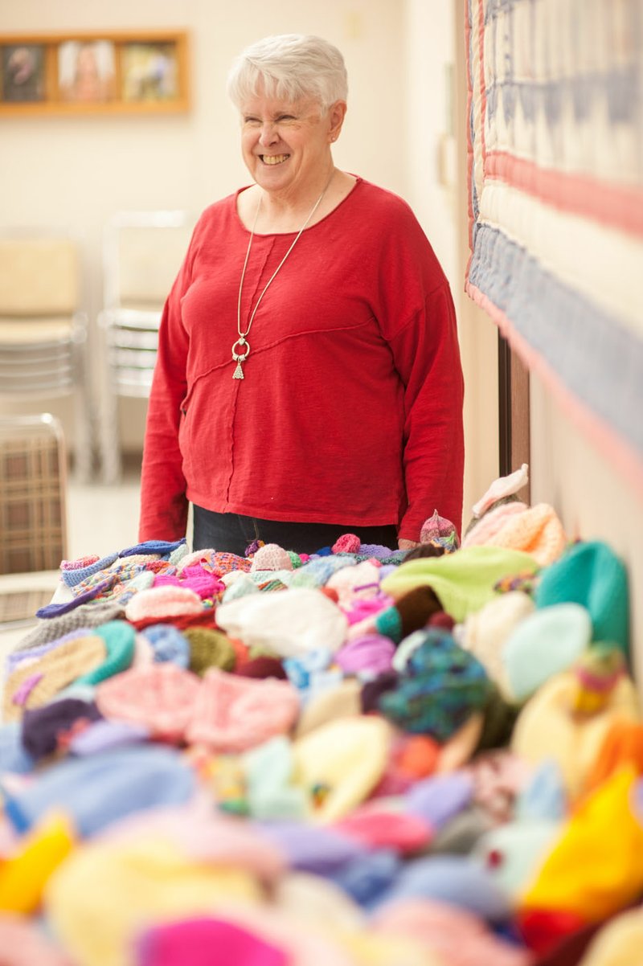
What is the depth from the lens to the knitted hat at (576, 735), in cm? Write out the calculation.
Edges: (622, 675), (545, 762)
Actual span parallel to the image plane: about 12.9 cm
Apparent span = sqrt((622 - 545)^2 + (762 - 675)^2) = 116 px
Focal length: about 1940 px
Distance from the camera = focal length * actual span / apparent span = 1940 * 12.9 / 116 = 215.7 cm
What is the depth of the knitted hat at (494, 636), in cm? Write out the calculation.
Edges: (530, 597), (501, 692)
Actual span parallel to the image plane: about 12.0 cm
Apparent span = sqrt((530 - 501)^2 + (692 - 597)^2) = 99 px
Distance from the camera = focal length * actual span / apparent span = 1940 * 12.0 / 99 = 235.2 cm
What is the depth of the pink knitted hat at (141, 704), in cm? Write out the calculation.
Edges: (98, 687), (191, 717)
Actual span parallel to the image plane: about 11.7 cm
Apparent span = sqrt((191 - 98)^2 + (717 - 687)^2) = 98 px
Distance from the camera = focal length * actual span / apparent span = 1940 * 11.7 / 98 = 231.6 cm
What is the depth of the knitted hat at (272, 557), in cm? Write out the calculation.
Edges: (250, 567), (293, 566)
Actual span parallel to the image plane: about 6.0 cm
Apparent span = sqrt((293 - 250)^2 + (567 - 566)^2) = 43 px
Distance from the camera = focal length * actual span / apparent span = 1940 * 6.0 / 43 = 270.7 cm
